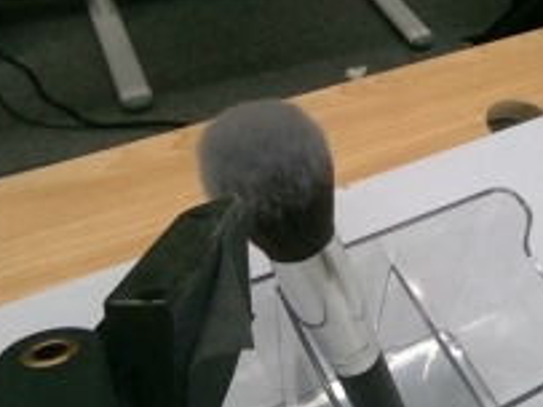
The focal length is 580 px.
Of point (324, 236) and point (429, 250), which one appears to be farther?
point (429, 250)

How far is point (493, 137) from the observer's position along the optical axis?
34.1 cm

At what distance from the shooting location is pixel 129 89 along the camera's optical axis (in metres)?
1.36

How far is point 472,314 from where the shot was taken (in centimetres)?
22.1

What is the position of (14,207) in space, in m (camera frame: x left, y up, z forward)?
(0.139, -0.002, 0.343)

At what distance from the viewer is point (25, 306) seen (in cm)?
28.2

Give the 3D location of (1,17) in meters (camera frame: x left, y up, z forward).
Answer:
(0.682, 0.477, 1.610)

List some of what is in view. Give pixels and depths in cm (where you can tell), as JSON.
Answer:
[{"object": "clear divided organizer", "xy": [485, 295]}, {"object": "makeup brush", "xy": [271, 175], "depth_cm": 12.8}]

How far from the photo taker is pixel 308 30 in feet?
5.15

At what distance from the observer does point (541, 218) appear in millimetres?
302

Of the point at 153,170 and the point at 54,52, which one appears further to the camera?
the point at 54,52

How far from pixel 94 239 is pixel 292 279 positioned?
204mm

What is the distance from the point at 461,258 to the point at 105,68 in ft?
4.60

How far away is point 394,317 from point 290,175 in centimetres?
9.1

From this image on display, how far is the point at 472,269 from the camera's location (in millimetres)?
208

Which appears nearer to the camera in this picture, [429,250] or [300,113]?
[300,113]

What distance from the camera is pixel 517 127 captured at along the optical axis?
0.35 meters

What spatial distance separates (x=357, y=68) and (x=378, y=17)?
9.47 inches
